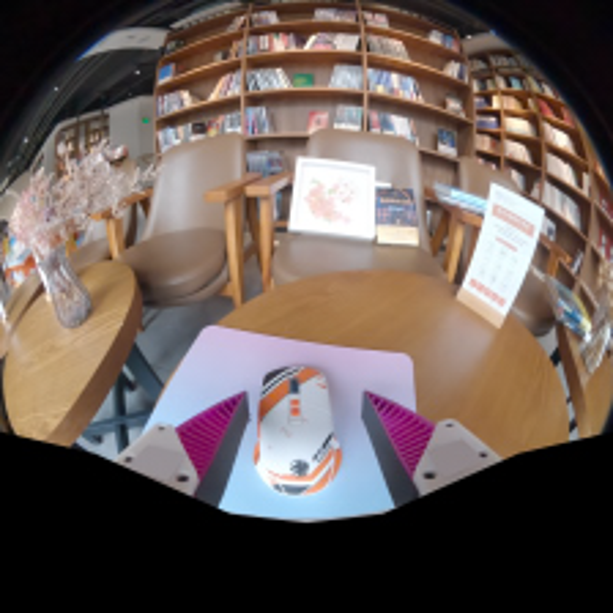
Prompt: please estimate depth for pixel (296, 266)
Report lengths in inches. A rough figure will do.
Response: 24 inches

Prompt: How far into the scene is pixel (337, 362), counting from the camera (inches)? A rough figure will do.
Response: 10 inches

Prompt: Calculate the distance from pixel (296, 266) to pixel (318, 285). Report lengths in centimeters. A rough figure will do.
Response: 24 centimeters

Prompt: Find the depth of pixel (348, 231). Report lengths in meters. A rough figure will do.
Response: 0.76 meters

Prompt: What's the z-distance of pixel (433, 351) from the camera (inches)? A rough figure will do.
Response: 11 inches

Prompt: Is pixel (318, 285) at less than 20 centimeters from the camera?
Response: No

